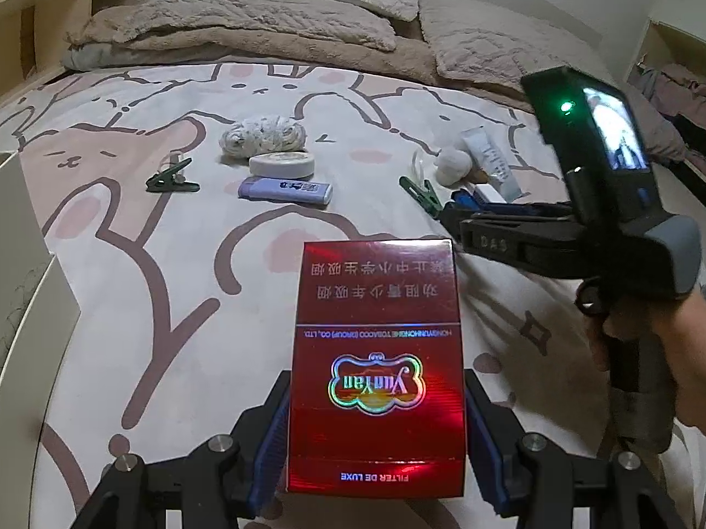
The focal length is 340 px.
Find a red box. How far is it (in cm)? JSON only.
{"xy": [378, 404], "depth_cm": 9.9}
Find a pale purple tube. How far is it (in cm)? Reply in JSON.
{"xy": [254, 189], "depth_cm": 25.5}
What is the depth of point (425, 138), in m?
0.396
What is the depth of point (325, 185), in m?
0.262
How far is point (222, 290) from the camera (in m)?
0.190
